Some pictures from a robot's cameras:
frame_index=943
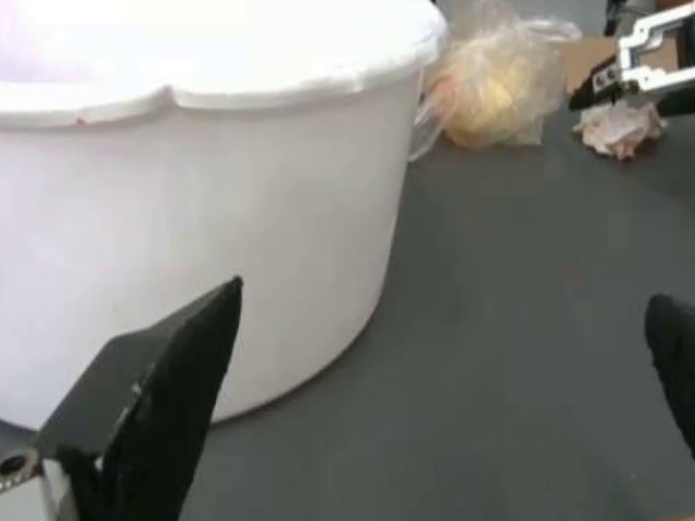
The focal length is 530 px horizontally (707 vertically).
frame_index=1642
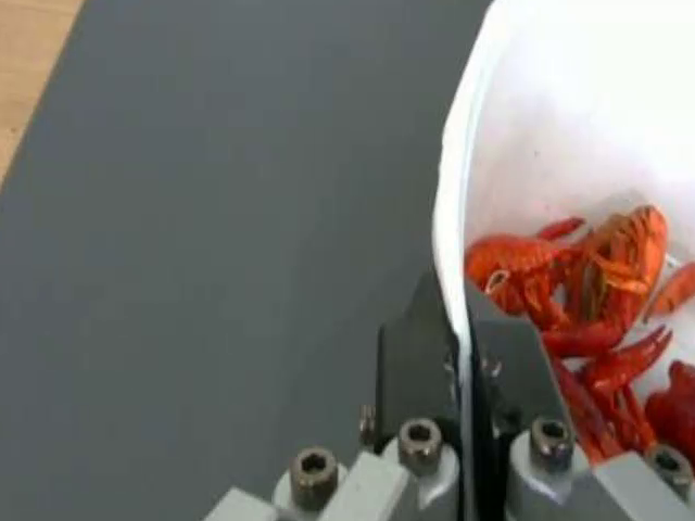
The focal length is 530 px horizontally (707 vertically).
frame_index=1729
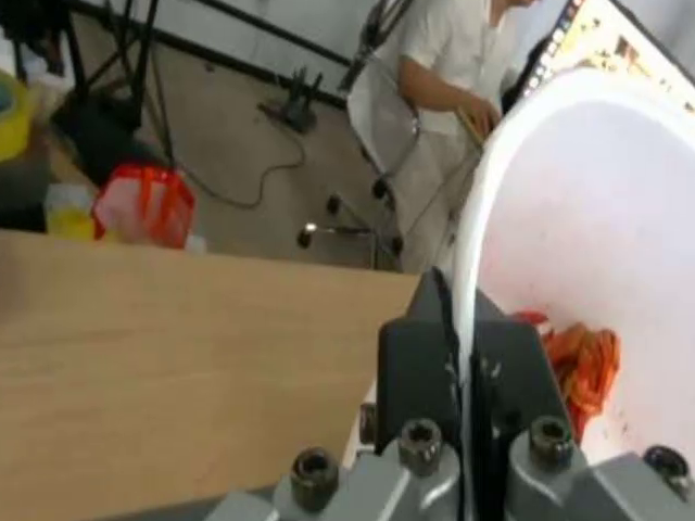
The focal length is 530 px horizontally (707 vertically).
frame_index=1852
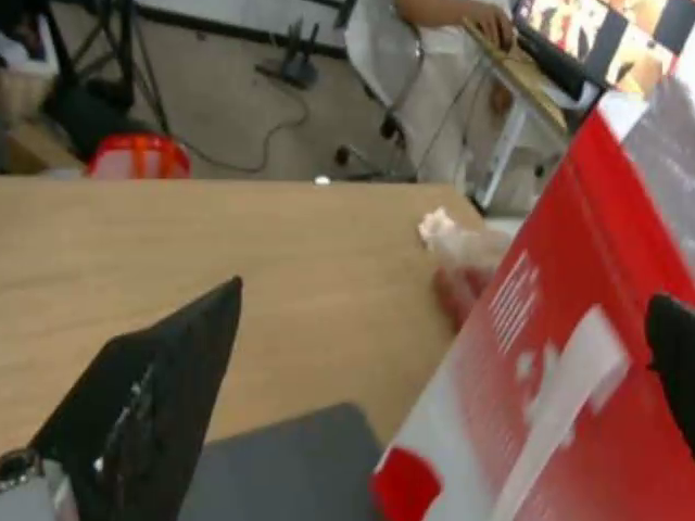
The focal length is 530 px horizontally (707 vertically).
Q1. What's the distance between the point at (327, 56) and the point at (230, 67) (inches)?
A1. 29.2 inches

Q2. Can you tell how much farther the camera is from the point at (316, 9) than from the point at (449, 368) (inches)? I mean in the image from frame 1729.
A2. 116.6 inches

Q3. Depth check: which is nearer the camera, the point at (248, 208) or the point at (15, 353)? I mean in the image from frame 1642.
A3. The point at (15, 353)

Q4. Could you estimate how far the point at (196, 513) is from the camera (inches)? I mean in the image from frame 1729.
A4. 20.1 inches

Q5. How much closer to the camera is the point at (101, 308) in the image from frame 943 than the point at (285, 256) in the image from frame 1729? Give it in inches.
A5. 85.5 inches

